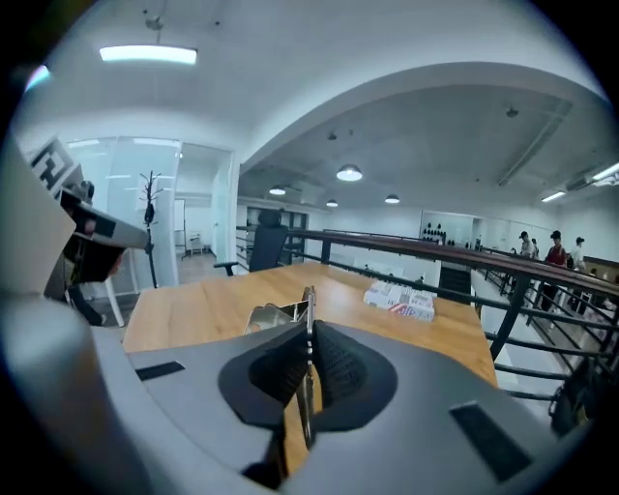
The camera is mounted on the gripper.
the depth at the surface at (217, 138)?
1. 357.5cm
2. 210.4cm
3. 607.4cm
2
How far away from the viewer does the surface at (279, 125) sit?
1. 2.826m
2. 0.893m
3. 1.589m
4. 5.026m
3
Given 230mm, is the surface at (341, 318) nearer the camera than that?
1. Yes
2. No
2
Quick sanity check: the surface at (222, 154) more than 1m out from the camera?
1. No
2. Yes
2
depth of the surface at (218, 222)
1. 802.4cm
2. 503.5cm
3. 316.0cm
3
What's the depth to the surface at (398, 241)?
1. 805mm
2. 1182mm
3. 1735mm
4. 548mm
1
